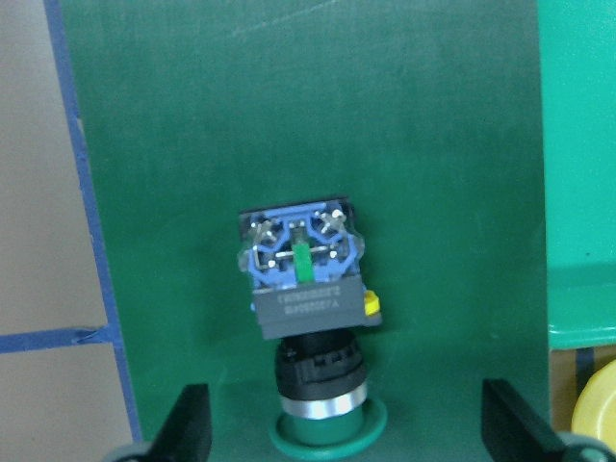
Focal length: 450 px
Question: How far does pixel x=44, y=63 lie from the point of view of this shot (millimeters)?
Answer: Maybe 210 millimeters.

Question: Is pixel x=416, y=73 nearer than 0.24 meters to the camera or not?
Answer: Yes.

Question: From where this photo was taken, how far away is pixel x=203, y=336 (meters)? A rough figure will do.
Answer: Roughly 0.16 meters.

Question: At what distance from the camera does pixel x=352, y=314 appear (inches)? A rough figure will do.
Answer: Somewhere near 5 inches.

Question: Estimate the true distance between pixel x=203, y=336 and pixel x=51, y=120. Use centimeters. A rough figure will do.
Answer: Around 14 centimeters.

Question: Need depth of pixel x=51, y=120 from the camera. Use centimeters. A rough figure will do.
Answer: Roughly 21 centimeters.

